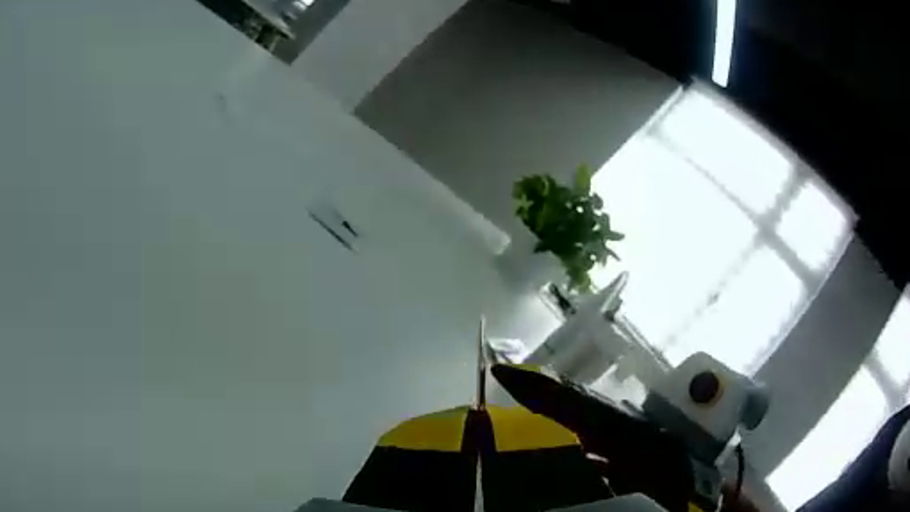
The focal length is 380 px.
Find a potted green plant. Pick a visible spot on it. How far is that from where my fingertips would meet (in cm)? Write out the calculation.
Where the fingertips would meet: at (465, 381), depth ≈ 12.4 cm
Potted green plant: at (568, 223), depth ≈ 101.3 cm
Forward = object depth − fingertip depth = 101.3 − 12.4 = 88.9 cm
Right of the fingertips ≈ 26.3 cm
Down from the fingertips ≈ -8.2 cm
Straight-line distance = √(forward² + right² + down²) = √(88.9² + 26.3² + (-8.2)²) = 93.1 cm
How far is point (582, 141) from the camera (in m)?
2.633
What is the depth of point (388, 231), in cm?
49.1
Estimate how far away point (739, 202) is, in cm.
209.8
